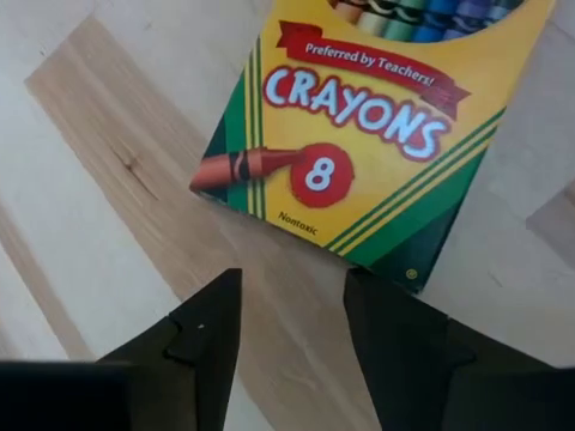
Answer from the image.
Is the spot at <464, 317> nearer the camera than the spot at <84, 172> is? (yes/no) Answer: yes
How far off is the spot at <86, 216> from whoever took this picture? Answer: 131 mm
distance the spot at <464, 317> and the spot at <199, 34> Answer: 121 mm
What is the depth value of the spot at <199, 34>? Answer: 132 mm
